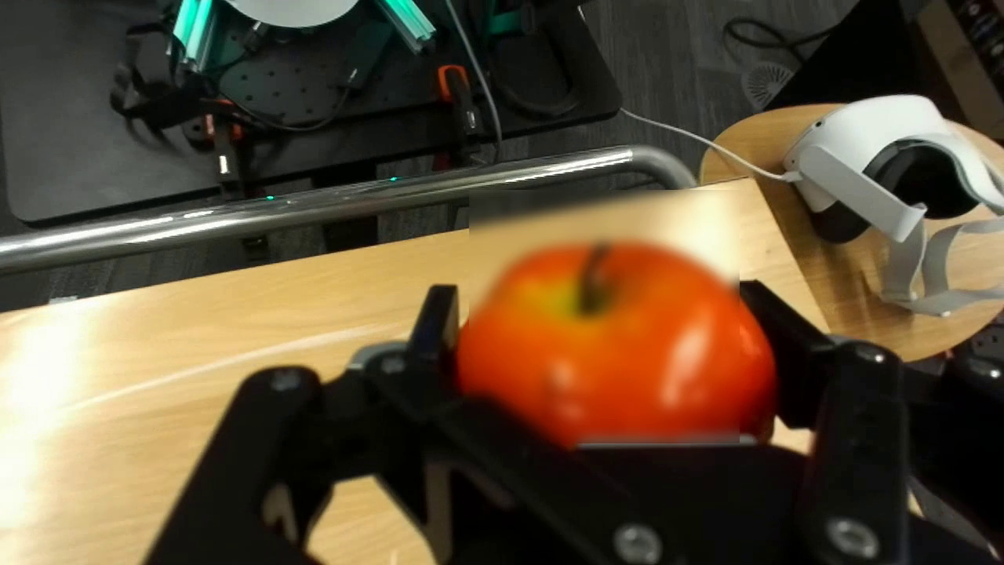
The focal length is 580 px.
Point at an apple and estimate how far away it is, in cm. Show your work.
Position in the image: (615, 346)
Edge pixels: (456, 351), (765, 337)
Apparent size = sqrt((765 - 456)^2 + (351 - 337)^2) = 309 px
Physical size: about 7.3 cm
Depth = focal length * physical size / apparent size = 580 * 7.3 / 309 = 13.7 cm
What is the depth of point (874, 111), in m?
0.527
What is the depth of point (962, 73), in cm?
107.9
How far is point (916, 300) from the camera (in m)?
0.531
